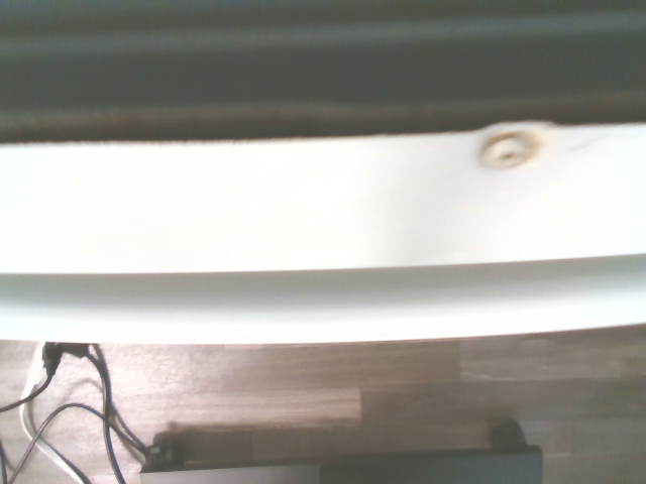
The picture puts the spot at pixel (x=75, y=345) at a depth of 0.894m.
